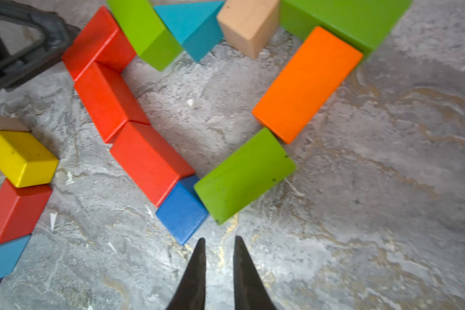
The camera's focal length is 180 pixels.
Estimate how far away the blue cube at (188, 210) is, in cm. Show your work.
Physical span ≈ 3.1 cm
Opposite edges: (169, 194), (202, 222)
Span in the image = √((202 − 169)² + (222 − 194)²) = 43 px
Depth = focal length × physical span / span in the image = 180 × 3.1 / 43 = 13.0 cm
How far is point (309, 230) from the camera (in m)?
0.130
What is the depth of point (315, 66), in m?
0.106
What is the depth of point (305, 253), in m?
0.130
